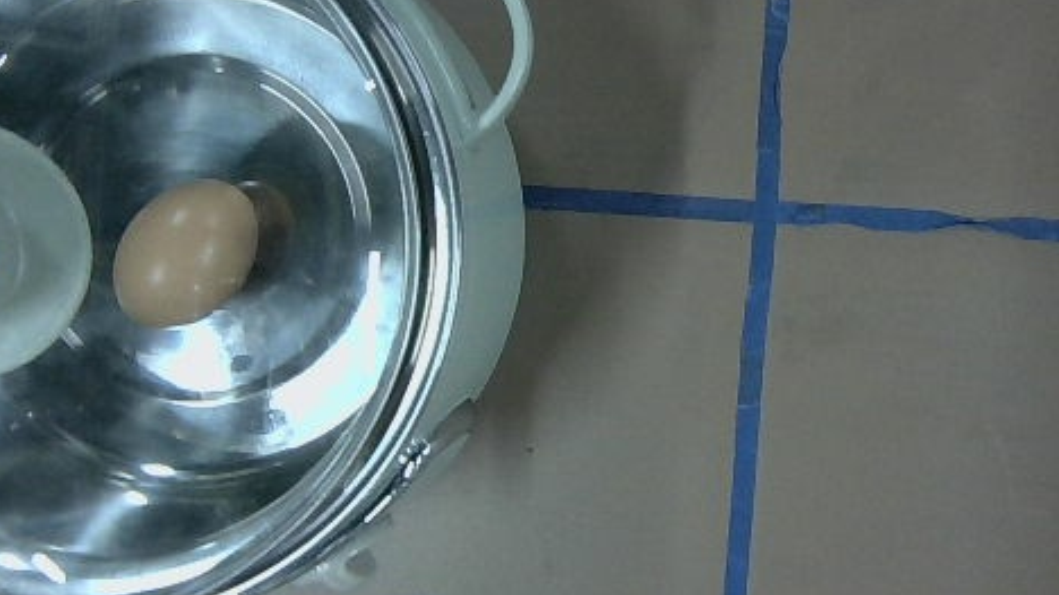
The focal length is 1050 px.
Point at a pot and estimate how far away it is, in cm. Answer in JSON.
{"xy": [236, 216], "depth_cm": 37.0}
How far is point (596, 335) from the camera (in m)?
0.45
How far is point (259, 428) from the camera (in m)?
0.39
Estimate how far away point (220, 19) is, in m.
0.39
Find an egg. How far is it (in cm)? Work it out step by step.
Pixel: (191, 245)
Edge pixels: (126, 312), (243, 195)
Span in the image = √((243 - 126)² + (312 - 195)²) = 165 px
True span ≈ 5.8 cm
Depth = focal length × true span / span in the image = 1050 × 5.8 / 165 = 36.9 cm
